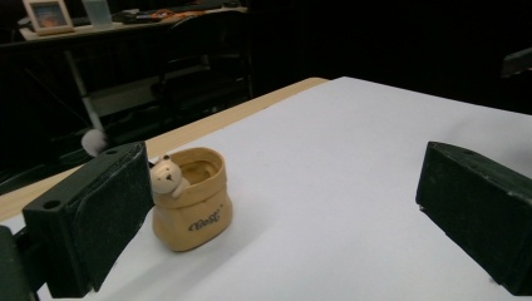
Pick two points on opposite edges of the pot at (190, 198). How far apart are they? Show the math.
Physical size ~ 10.3 cm
Edges: (190, 148), (193, 249)
Size in the image = sqrt((193 - 190)**2 + (249 - 148)**2) = 101 px
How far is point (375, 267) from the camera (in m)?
0.25
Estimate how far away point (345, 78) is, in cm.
70.8
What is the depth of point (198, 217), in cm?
25.7
